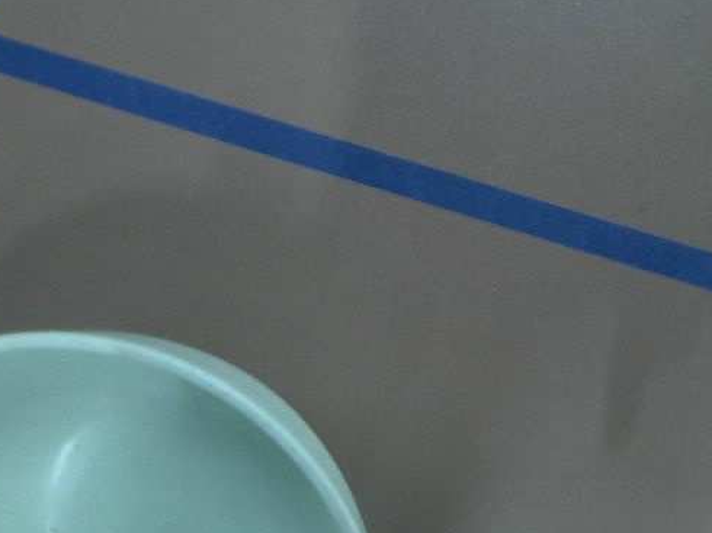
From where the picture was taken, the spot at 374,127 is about 18.4 centimeters away.
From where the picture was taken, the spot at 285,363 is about 19.5 centimeters away.
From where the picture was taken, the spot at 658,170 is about 17.7 centimeters away.
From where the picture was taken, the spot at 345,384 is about 19.3 centimeters away.
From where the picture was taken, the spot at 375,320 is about 19.0 centimeters away.
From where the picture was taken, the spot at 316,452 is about 14.7 centimeters away.
